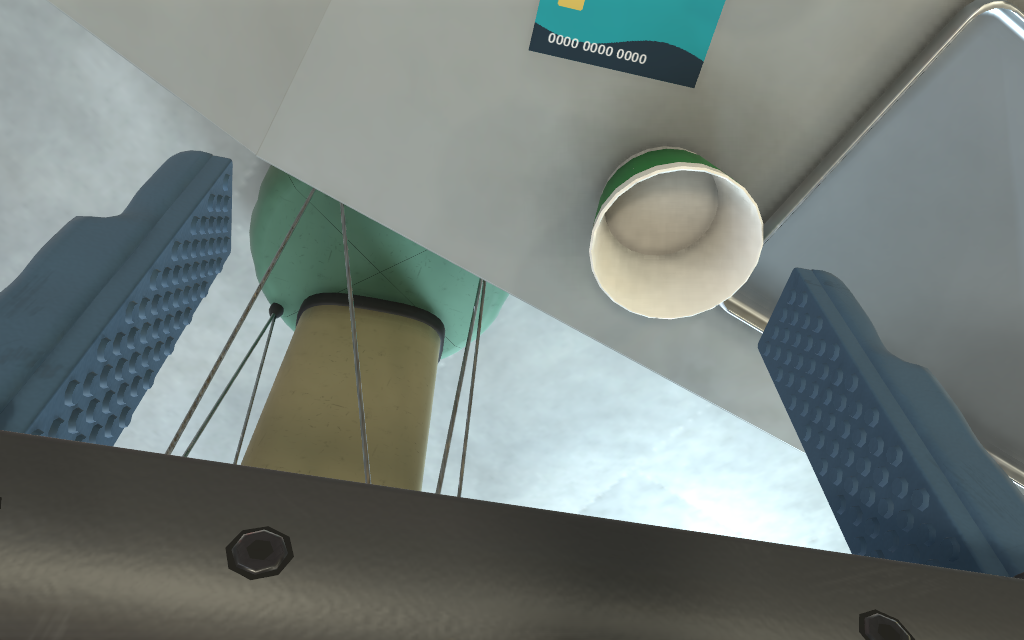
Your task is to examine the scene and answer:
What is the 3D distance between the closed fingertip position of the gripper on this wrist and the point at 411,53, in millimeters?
267

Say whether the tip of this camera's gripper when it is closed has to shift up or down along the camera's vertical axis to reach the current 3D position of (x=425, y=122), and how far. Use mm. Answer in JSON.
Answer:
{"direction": "up", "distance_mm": 90}

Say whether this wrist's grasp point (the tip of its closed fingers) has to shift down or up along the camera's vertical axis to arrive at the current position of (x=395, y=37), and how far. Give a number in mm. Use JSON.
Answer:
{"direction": "up", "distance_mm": 125}

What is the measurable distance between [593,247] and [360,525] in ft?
1.100

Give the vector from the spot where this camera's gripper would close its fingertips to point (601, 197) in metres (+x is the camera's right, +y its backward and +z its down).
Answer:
(0.046, -0.258, -0.052)

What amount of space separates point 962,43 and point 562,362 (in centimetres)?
153.5

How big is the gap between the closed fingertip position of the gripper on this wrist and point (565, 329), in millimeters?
1692

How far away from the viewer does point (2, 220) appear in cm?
168.3

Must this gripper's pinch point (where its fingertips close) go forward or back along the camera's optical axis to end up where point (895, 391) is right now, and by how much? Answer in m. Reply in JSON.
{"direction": "back", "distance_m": 0.032}

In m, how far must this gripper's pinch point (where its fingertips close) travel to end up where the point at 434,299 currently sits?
1.390

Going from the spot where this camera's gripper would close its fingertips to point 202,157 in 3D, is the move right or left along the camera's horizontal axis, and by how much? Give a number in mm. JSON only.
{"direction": "left", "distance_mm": 54}

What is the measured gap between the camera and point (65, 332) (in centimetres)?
9.3

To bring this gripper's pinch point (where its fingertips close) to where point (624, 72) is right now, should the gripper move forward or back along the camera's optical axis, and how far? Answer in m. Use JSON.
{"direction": "forward", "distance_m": 0.238}

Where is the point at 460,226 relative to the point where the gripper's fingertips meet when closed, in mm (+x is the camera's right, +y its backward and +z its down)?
(-29, -286, -40)

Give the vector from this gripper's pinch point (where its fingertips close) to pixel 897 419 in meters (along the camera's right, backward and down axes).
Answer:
(0.056, 0.037, 0.027)

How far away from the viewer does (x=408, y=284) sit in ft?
4.968

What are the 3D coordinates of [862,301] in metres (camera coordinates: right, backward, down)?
(0.207, -0.462, -0.011)

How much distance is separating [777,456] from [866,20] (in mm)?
1840

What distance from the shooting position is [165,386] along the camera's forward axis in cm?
193.8

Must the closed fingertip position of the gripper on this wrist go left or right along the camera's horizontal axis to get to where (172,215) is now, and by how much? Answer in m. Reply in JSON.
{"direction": "left", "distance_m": 0.052}
